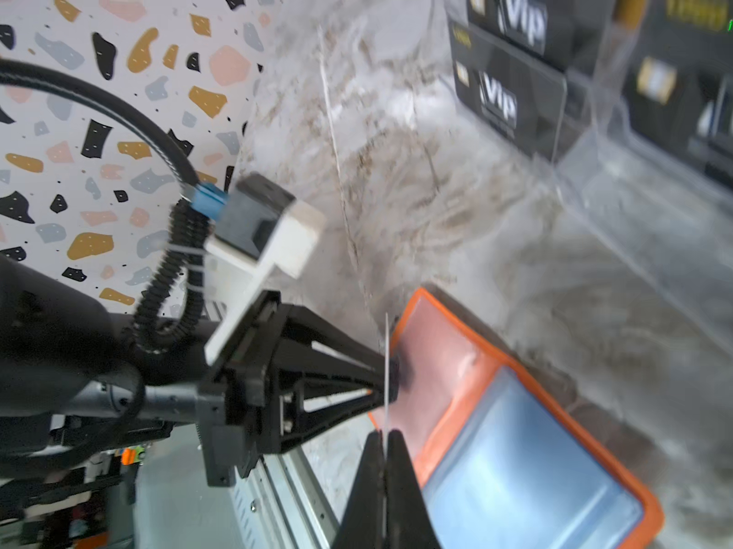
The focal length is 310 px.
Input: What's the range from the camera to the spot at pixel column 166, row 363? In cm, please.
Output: 17.4 cm from the camera.
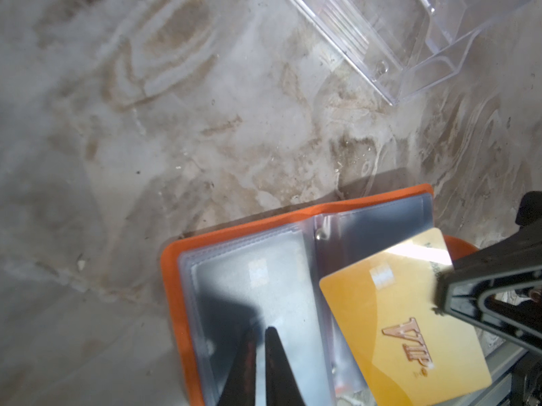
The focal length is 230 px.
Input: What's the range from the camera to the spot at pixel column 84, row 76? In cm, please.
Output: 7.4 cm from the camera.
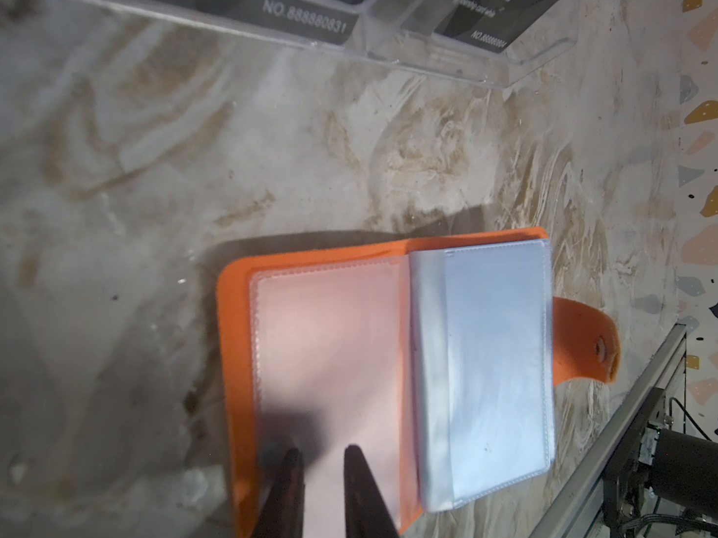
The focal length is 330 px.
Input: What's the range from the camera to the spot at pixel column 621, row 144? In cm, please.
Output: 32.4 cm from the camera.
